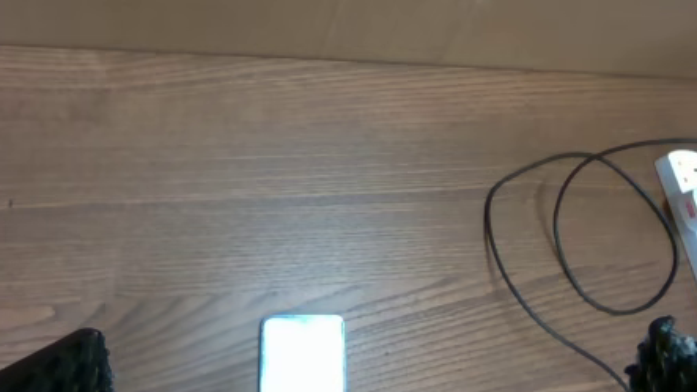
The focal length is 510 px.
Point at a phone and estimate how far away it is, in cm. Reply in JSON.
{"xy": [302, 348], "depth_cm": 45.9}
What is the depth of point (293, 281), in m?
0.488
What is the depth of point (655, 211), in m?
0.637
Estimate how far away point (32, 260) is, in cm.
43.5
